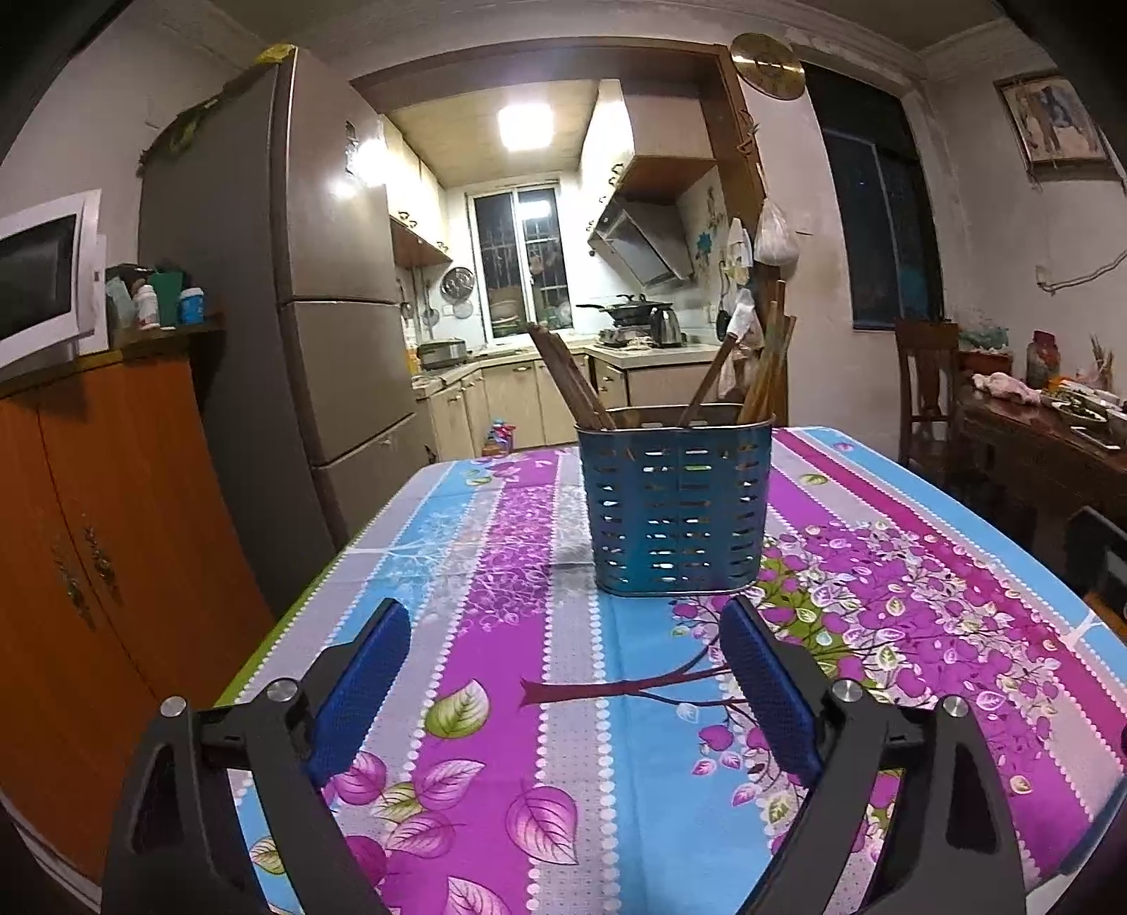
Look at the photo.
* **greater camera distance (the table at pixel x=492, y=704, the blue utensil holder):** the blue utensil holder
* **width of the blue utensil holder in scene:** 5.6 inches
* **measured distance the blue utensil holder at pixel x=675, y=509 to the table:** 7.5 inches
